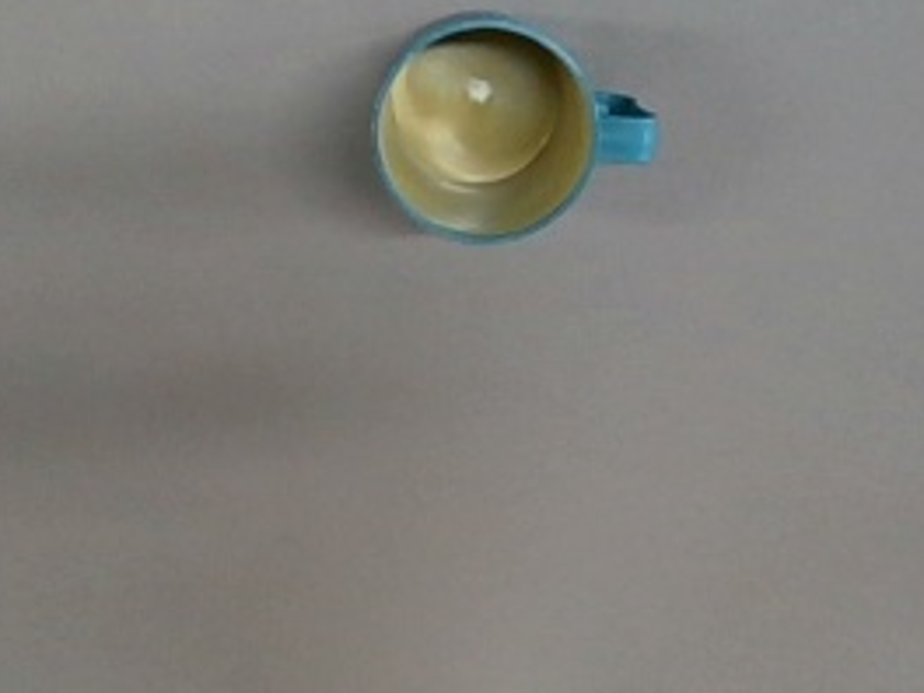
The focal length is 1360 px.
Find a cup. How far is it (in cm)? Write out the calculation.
Position in the image: (491, 134)
Opposite edges: (397, 62), (571, 197)
Apparent span = √((571 − 397)² + (197 − 62)²) = 220 px
Physical span ≈ 9.7 cm
Depth = focal length × physical span ÷ apparent span = 1360 × 9.7 ÷ 220 = 60.0 cm
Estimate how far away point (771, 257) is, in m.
0.594
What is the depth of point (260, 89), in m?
0.584
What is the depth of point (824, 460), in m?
0.620
